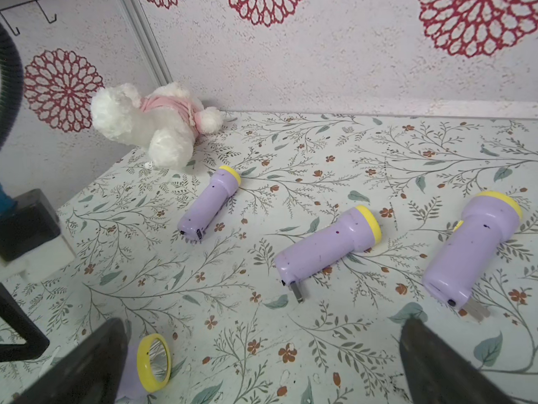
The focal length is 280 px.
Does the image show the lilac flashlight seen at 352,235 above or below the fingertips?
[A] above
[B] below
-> A
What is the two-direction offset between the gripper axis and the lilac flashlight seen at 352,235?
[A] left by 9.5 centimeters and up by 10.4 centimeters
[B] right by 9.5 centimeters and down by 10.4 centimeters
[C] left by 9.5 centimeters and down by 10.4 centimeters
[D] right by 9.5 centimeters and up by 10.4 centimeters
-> B
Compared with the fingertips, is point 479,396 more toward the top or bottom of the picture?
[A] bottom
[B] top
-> A
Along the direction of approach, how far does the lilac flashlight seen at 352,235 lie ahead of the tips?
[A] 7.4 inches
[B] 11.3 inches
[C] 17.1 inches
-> A
